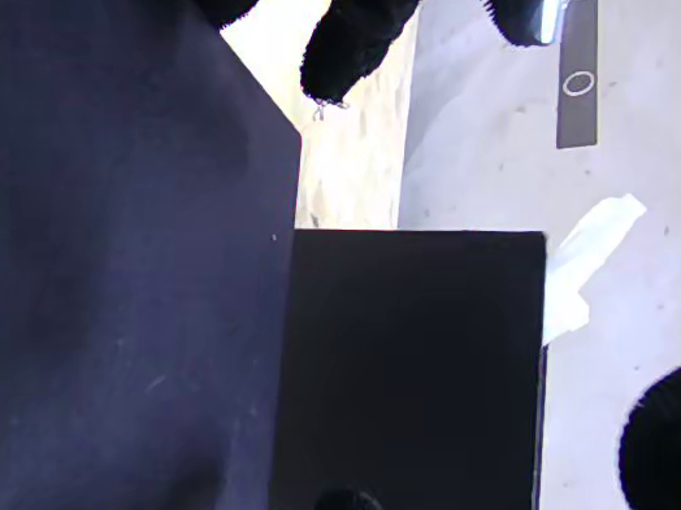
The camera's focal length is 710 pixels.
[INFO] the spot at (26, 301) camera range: 113 mm
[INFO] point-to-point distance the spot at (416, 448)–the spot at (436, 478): 15 mm
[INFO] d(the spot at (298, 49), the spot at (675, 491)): 381 mm
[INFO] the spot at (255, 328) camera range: 181 mm
